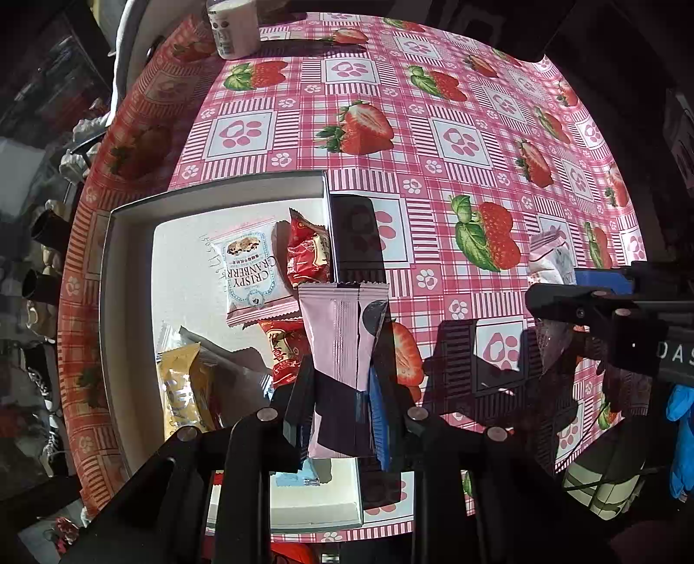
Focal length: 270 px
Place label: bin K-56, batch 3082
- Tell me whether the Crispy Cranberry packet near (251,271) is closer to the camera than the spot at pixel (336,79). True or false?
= True.
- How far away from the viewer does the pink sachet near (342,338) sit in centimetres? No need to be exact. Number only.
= 10
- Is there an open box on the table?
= Yes, there is.
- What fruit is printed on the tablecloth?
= The tablecloth is printed with strawberries.
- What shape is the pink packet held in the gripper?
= It is a long, narrow rectangle.
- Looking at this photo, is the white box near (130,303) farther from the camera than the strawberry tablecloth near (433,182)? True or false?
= False.
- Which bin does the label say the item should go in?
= Bin K-56
